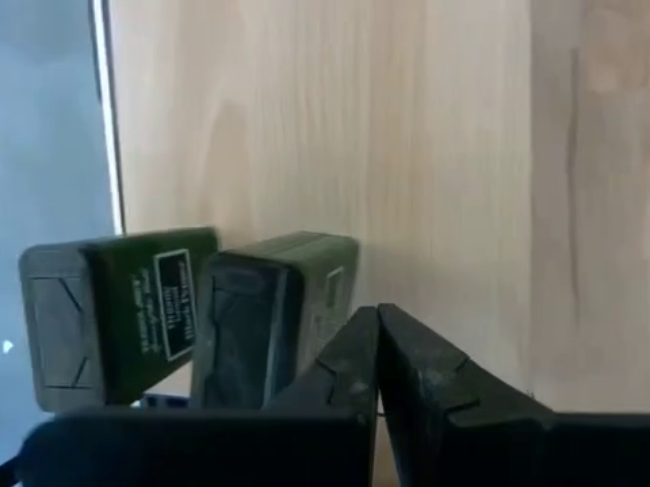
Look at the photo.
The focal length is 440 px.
**how much farther is point (450, 307) compared to point (157, 275)
[A] 3.8 cm
[B] 2.5 cm
[C] 5.9 cm**
[B] 2.5 cm

**Work out how far point (461, 165) is from the camera's viewpoint.
[A] 60.6 cm
[B] 10.0 cm
[C] 18.2 cm
[D] 33.2 cm**
[C] 18.2 cm

**distance camera point (244, 46)
[A] 42.2 cm
[B] 20.1 cm
[C] 29.1 cm
[D] 13.8 cm**
[B] 20.1 cm

